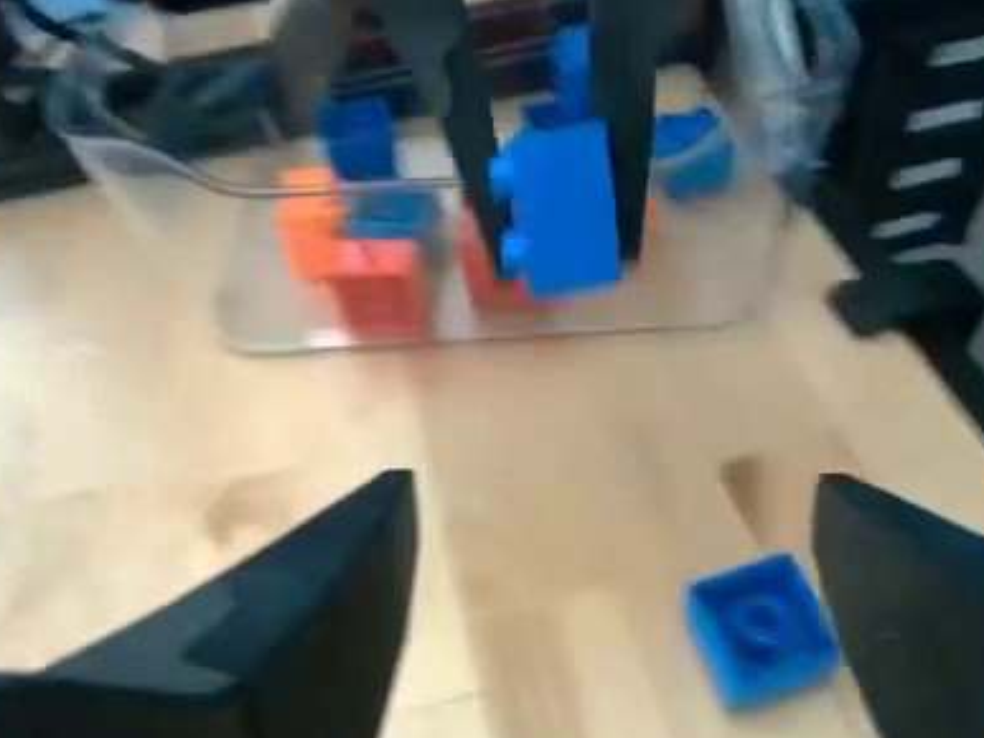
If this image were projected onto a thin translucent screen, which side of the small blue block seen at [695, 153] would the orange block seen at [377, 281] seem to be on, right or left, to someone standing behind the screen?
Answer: Right
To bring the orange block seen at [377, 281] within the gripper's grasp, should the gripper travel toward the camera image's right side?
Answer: No
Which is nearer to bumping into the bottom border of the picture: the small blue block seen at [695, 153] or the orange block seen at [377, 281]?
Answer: The orange block
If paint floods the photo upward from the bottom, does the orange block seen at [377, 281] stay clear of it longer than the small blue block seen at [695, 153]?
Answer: No
